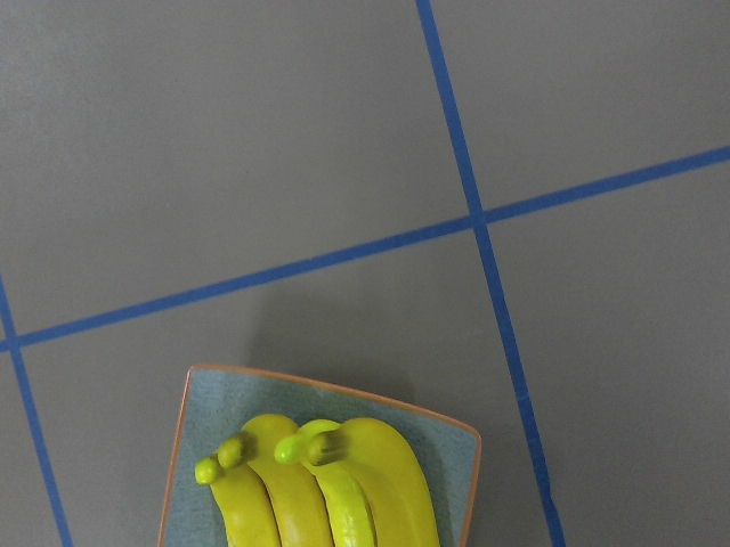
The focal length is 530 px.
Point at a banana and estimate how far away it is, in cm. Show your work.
Position in the image: (240, 492)
Endpoints: (222, 512), (265, 491)
Size in the image = sqrt((265 - 222)**2 + (512 - 491)**2) = 48 px
Actual size ~ 3.3 cm
Distance = focal length * actual size / size in the image = 530 * 3.3 / 48 = 36.4 cm
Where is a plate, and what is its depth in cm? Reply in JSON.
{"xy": [224, 396], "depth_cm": 37.1}
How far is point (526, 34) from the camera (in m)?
0.39
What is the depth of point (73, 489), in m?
0.45
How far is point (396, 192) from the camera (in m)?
0.41
